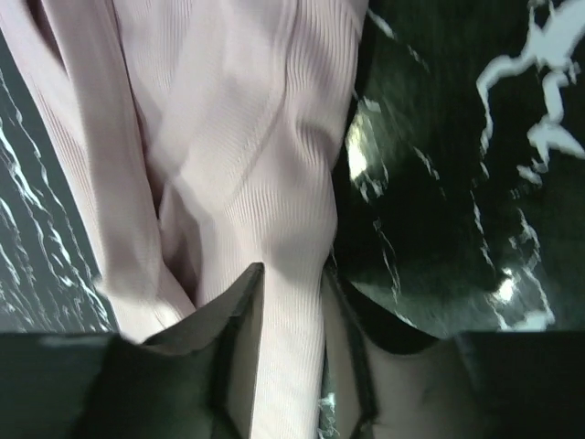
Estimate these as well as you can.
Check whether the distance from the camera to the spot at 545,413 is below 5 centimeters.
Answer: Yes
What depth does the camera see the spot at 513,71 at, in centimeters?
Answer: 9.4 centimeters
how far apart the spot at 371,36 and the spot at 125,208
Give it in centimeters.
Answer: 12.6 centimeters
